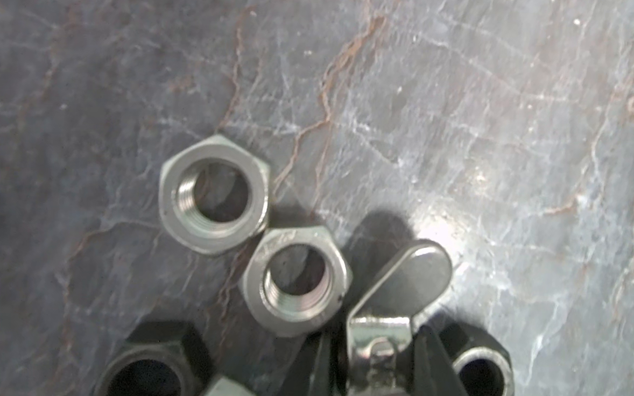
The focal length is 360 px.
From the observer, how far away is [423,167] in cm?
9.9

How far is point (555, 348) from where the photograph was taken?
109mm

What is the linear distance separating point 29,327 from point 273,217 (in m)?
0.060

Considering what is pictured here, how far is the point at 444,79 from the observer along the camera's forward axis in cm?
9.6

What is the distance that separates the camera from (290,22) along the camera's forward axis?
0.093 m

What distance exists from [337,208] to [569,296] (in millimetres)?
77

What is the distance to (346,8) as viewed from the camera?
0.304ft

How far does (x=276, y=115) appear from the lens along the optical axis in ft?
0.315

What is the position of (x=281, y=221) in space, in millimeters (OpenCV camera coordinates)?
(-9, 5, 100)

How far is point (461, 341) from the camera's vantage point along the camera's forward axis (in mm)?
98

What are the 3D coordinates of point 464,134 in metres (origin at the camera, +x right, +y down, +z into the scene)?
(0.043, -0.017, 0.099)

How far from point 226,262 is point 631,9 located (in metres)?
0.141

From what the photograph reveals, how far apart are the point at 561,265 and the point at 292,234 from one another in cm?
8.3

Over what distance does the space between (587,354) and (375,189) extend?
3.32 inches

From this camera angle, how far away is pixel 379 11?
0.093 metres

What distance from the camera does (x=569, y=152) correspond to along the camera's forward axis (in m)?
0.101

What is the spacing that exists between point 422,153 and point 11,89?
0.102 m

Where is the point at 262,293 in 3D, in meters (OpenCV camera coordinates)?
(-0.012, 0.020, 0.091)
